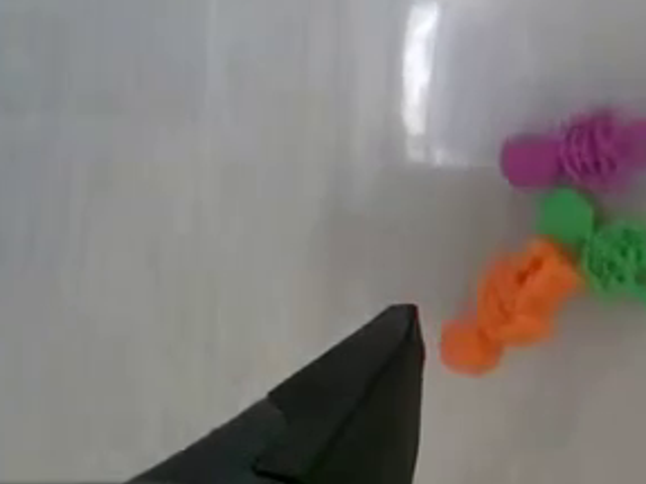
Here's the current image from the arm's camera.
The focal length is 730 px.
What's the distance to the surface at (199,307) from the camera position? 0.171 m
What's the range from the camera to the surface at (435,464)? 0.158 m
Along the viewing direction, how far away is the surface at (635,473)? 0.145 m
